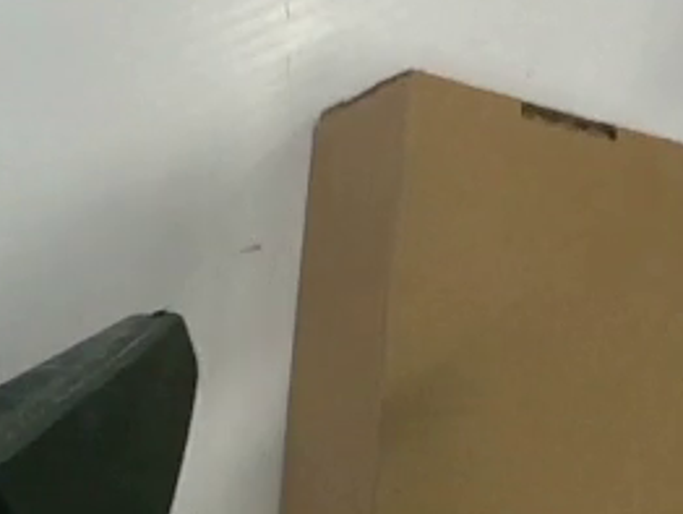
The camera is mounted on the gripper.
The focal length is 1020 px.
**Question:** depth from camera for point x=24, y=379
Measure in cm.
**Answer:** Estimated at 11.6 cm.

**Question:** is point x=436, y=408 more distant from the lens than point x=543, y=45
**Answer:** No

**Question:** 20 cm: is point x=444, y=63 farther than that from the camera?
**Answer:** Yes

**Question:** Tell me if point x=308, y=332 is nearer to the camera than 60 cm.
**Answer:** Yes

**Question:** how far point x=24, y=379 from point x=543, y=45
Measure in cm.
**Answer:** I get 23.4 cm.

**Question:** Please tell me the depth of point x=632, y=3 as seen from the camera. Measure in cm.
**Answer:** Approximately 33.1 cm.

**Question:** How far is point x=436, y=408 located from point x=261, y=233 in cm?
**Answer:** It comes to 6.9 cm.

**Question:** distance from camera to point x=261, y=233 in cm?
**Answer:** 26.3 cm or so.

